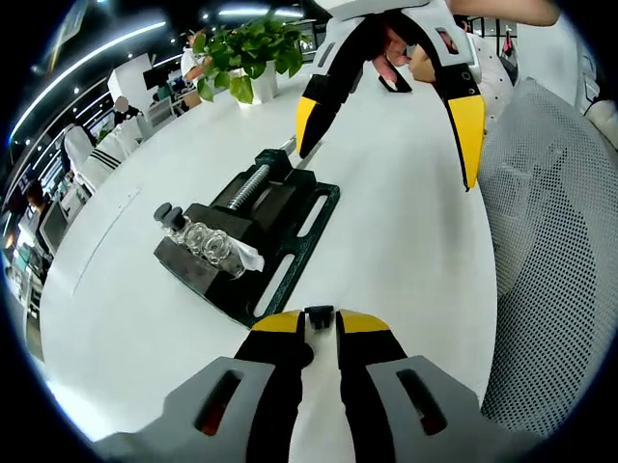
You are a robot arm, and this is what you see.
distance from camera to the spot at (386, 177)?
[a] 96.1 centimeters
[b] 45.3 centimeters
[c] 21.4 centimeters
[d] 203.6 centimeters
c
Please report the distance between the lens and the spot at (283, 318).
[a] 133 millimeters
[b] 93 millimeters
b
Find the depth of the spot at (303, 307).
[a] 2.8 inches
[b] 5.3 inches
b
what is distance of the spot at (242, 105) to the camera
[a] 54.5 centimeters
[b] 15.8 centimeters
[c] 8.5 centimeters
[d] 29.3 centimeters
a
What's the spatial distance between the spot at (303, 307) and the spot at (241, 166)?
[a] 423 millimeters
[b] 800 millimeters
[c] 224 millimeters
c
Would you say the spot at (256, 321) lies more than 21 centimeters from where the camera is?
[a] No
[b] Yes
a
